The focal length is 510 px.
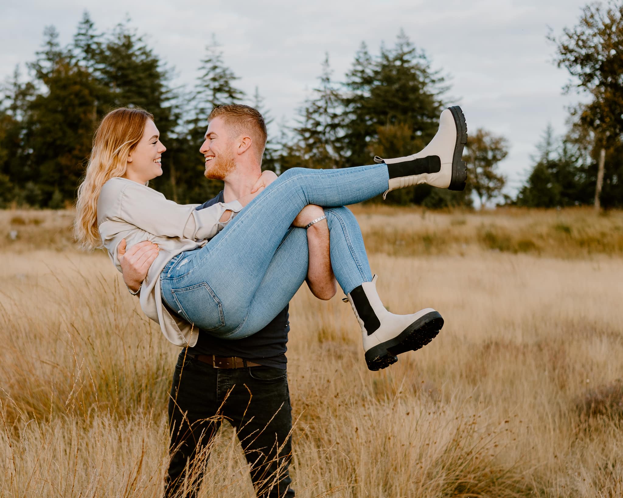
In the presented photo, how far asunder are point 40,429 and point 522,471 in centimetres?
302

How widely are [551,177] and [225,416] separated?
127 feet

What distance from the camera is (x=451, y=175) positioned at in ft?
7.97

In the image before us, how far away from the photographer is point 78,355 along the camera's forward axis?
354 cm

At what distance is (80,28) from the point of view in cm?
3619

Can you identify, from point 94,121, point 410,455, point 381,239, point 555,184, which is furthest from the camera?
point 555,184

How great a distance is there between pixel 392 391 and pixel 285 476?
1.88 metres

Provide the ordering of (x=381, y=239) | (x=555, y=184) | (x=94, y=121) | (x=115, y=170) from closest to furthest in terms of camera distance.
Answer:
1. (x=115, y=170)
2. (x=381, y=239)
3. (x=94, y=121)
4. (x=555, y=184)

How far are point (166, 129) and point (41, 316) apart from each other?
100.0ft

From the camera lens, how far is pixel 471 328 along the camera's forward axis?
6.30 m

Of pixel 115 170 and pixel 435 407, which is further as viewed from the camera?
pixel 435 407

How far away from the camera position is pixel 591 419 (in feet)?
12.5

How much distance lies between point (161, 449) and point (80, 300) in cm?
259

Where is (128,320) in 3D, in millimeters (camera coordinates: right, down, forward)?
(-1449, 567, 4070)

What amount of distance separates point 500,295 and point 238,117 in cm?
664

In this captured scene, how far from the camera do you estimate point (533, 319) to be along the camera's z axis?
678cm

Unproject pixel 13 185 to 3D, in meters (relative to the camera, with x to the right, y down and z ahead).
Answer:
(-19.11, -4.05, 32.97)

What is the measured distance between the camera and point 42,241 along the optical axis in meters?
14.1

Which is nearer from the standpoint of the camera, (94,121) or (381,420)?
(381,420)

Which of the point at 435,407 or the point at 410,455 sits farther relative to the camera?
the point at 435,407

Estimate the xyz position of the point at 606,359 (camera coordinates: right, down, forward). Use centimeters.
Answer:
(288, 108, 501)

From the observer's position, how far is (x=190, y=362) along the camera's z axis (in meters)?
2.33

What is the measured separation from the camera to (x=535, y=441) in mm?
3475
